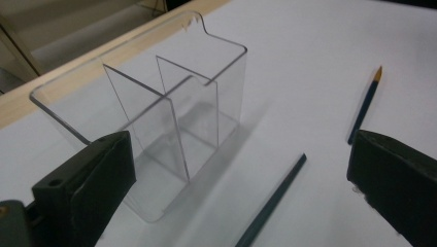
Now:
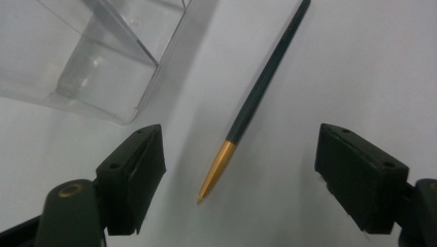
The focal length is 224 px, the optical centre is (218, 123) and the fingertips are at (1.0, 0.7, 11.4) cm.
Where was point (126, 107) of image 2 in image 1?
[155, 208]
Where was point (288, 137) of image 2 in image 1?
out of view
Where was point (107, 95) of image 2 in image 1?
[144, 196]
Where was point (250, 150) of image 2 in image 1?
out of view
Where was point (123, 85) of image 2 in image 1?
[158, 191]
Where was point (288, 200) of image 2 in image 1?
out of view
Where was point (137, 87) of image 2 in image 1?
[169, 195]
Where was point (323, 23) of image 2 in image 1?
[316, 175]
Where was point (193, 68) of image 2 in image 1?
[214, 189]
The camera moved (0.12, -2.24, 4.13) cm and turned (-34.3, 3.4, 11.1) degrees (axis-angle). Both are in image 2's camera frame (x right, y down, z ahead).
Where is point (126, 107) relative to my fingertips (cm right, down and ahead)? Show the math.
In image 1: (155, 208)
Lens distortion: small
Corrected for the turn = (155, 208) rotated by (34.3, -3.4, -11.1) degrees = (148, 82)
Parallax in y = 82 - 107 = -25 px
Pixels from centre = 82 - 123 = -41 px
Depth = (focal length * move down - pixels from centre * move ahead) / parallax = (224 * (-2.24) - (-41) * 4.13) / (-25) = (-501.76 - (-169.33)) / (-25) = -332.43 / (-25) = 13.3 cm
Right of the camera = (x - centre x) * depth / focal length = (126 - 218) * 13.3 / 224 = -5.5 cm
Down from the camera = (y - centre y) * depth / focal length = (107 - 123) * 13.3 / 224 = -1.0 cm
From the fingertips = (right, down, depth) - fingertips = (-5.5, -1.0, 13.3) - (1.0, 0.7, 11.4) = (-6.5, -1.7, 1.9) cm
Would the fingertips close on that exact spot? no
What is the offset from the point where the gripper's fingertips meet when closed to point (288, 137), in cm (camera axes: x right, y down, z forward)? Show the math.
In image 1: out of view, so can't triangulate
Estimated depth ~ 13.5 cm
Right of the camera = (x - centre x) * depth / focal length = (288 - 218) * 13.5 / 224 = 4.2 cm
Down from the camera = (y - centre y) * depth / focal length = (137 - 123) * 13.5 / 224 = 0.8 cm
From the fingertips = (right, down, depth) - fingertips = (4.2, 0.8, 13.5) - (1.0, 0.7, 11.4) = (3.2, 0.1, 2.1) cm
Would the fingertips close on that exact spot? no
